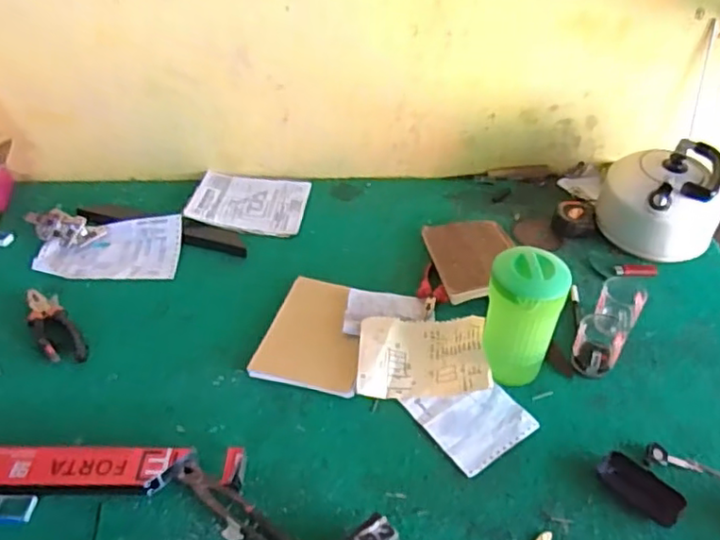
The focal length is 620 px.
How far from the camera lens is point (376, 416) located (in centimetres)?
89.5

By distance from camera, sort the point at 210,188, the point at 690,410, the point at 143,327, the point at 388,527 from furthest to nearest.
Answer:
1. the point at 210,188
2. the point at 143,327
3. the point at 690,410
4. the point at 388,527

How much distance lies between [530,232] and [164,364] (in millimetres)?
702

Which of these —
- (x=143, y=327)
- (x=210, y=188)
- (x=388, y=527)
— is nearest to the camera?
(x=388, y=527)

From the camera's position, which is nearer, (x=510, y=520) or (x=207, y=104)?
(x=510, y=520)

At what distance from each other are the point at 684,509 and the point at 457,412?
0.323 metres

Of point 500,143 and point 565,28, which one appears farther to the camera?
point 500,143

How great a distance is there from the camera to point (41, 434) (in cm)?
87.5

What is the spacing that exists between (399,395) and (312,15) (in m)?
0.677

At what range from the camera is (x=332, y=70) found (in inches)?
46.15

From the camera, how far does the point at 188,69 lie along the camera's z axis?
116.5cm

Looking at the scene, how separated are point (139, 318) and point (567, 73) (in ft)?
2.998

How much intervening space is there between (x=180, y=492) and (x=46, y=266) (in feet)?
1.725

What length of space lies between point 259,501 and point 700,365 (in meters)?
0.717

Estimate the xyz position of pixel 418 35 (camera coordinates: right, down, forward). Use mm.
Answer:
(108, -428, 1127)

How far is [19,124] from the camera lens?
121.9cm

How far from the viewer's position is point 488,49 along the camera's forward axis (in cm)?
116.2

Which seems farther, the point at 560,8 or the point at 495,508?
the point at 560,8

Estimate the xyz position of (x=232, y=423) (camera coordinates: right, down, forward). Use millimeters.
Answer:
(-178, 217, 892)

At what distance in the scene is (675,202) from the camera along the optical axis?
1069 millimetres

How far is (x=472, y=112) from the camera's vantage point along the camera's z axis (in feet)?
4.079

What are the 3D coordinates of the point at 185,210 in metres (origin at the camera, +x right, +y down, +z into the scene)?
(-0.325, -0.111, 1.195)

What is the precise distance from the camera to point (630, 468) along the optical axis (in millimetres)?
798
